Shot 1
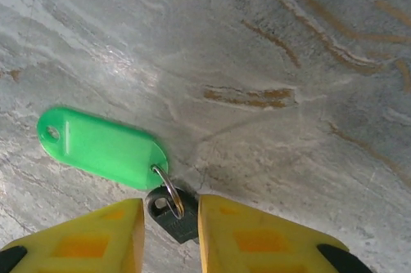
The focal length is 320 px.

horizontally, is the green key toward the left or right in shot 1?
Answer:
Left.
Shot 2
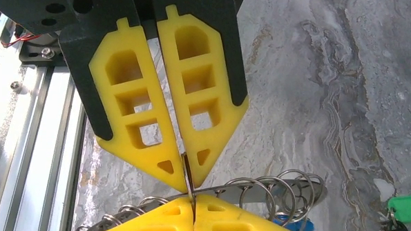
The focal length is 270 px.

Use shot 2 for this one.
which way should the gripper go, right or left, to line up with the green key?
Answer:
Right.
